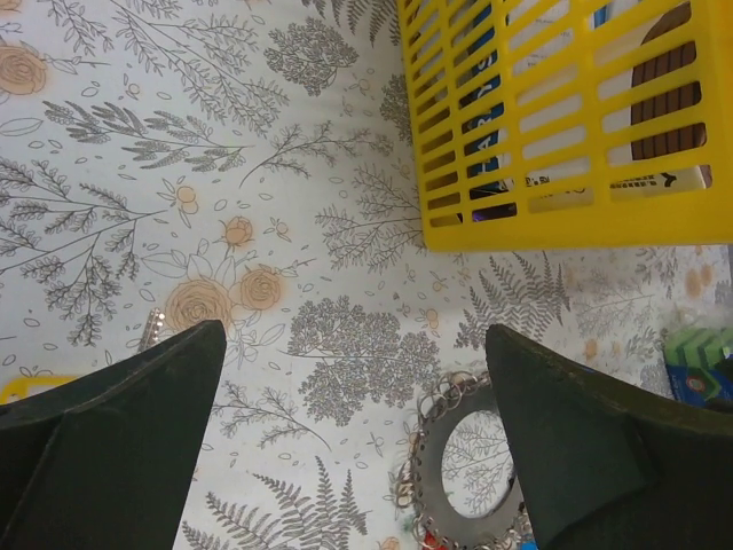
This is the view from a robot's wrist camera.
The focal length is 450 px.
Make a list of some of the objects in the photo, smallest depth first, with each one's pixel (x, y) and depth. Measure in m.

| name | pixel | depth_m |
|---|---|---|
| yellow plastic object | [512, 144] | 0.251 |
| gray oval ring | [470, 533] | 0.363 |
| small metal chain | [450, 390] | 0.364 |

